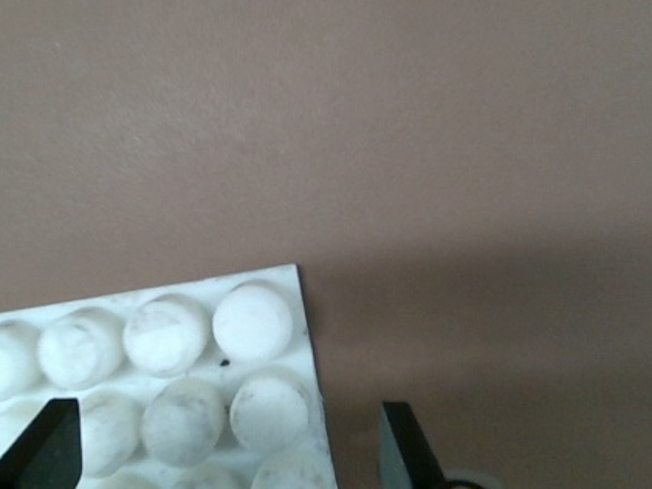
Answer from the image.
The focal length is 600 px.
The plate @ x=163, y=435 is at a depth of 20.1 centimetres.
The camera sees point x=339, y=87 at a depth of 21.6 centimetres.
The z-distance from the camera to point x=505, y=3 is 21.1 centimetres.
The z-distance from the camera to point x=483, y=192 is 21.6 centimetres.
